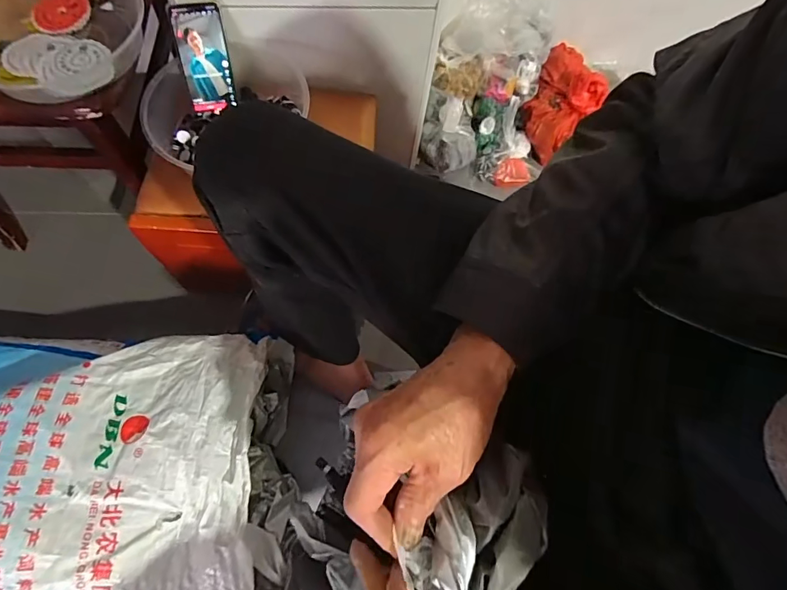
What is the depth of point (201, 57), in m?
0.669
